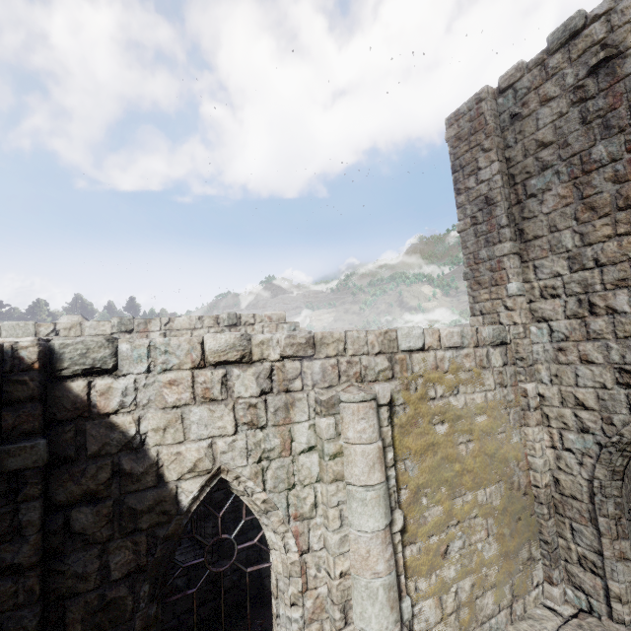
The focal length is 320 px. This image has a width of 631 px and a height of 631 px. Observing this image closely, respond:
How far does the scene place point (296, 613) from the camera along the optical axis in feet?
14.9

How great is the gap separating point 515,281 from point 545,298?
71 centimetres

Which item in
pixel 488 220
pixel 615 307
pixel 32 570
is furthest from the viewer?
pixel 488 220

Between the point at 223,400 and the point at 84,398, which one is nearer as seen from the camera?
the point at 84,398

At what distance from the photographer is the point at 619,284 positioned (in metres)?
5.95

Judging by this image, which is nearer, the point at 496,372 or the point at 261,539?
the point at 496,372

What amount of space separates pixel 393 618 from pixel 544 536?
4.61 meters

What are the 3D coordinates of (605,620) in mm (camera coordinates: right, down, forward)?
(5691, 5981, 6184)

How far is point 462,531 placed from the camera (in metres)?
6.04

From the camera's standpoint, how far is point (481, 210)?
8.05m

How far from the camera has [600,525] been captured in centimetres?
626

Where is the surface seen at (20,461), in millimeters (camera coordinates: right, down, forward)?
(-3000, 1487, 3205)

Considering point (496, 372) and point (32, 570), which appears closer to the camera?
point (32, 570)

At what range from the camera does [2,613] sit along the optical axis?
306 centimetres

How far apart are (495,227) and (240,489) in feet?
25.9

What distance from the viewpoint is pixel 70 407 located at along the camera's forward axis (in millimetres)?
3664

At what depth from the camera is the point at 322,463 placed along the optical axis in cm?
480

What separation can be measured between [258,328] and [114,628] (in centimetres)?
609

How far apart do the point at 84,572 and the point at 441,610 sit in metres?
5.76

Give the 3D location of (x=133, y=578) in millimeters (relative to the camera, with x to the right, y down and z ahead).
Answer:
(-2153, 3110, 3734)

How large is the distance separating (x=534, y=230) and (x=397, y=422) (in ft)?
18.1

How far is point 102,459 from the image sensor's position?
12.3 feet

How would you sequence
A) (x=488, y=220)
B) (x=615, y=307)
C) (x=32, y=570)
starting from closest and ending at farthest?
(x=32, y=570)
(x=615, y=307)
(x=488, y=220)
